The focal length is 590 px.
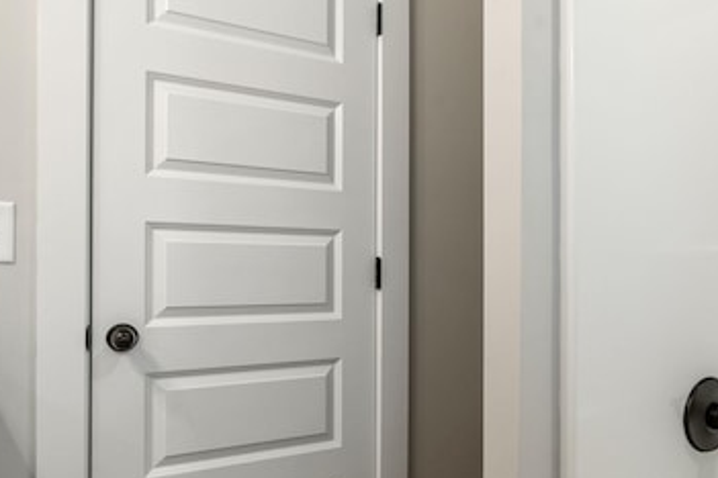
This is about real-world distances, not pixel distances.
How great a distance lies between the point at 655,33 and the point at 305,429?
1.36 m

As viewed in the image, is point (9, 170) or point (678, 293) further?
point (9, 170)

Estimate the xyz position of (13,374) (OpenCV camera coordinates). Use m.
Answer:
(-0.77, 0.32, 1.51)

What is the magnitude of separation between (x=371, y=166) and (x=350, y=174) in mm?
76

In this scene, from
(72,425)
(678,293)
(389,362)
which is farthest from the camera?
(389,362)

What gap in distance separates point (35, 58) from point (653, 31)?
138cm

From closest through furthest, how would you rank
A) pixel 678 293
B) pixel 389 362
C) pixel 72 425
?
pixel 678 293, pixel 72 425, pixel 389 362

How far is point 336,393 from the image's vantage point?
179 cm

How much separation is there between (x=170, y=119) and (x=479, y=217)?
3.25 feet

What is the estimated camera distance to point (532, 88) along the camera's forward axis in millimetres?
989

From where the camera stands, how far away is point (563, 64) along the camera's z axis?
992mm

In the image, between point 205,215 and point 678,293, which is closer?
point 678,293

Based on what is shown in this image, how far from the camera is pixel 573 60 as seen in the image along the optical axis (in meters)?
0.98

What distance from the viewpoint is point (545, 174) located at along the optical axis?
991 mm

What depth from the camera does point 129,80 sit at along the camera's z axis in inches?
63.7

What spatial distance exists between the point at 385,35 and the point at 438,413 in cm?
121

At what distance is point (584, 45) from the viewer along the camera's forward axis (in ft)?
3.25

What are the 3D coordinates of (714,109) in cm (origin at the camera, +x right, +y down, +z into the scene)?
(75, -27, 115)

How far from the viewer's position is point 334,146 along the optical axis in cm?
183

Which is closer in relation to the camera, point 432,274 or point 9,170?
point 9,170

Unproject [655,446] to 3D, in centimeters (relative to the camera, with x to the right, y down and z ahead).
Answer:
(56, 39, 102)

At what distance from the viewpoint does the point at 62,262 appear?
5.03ft

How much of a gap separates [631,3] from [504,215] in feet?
1.52
